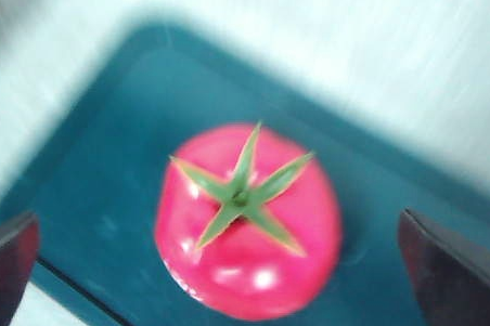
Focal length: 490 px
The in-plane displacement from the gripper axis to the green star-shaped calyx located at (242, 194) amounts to 0.009 m to the right and 0.026 m down.
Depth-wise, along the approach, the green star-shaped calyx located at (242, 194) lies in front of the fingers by 0.059 m.
